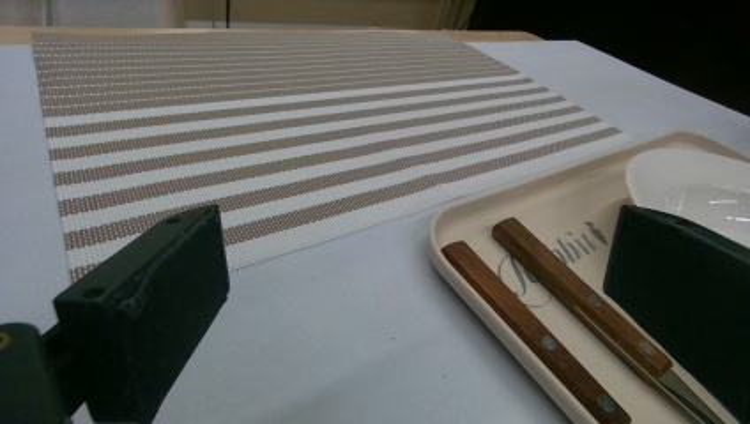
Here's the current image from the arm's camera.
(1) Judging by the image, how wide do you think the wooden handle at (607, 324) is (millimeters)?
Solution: approximately 14 mm
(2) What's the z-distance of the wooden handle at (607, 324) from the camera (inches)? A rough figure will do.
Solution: approximately 7 in
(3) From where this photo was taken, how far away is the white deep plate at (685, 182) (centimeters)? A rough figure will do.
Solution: approximately 27 cm
